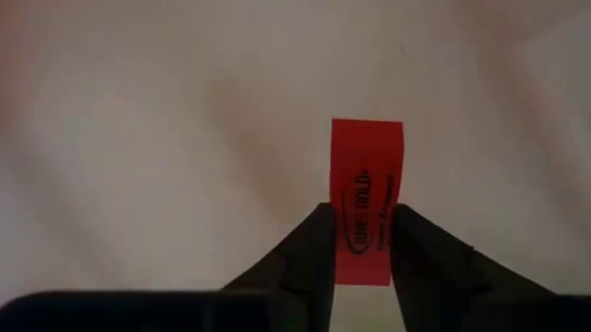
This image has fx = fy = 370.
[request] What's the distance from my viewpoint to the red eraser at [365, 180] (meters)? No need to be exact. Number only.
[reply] 0.10
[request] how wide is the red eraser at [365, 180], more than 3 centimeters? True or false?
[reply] False.
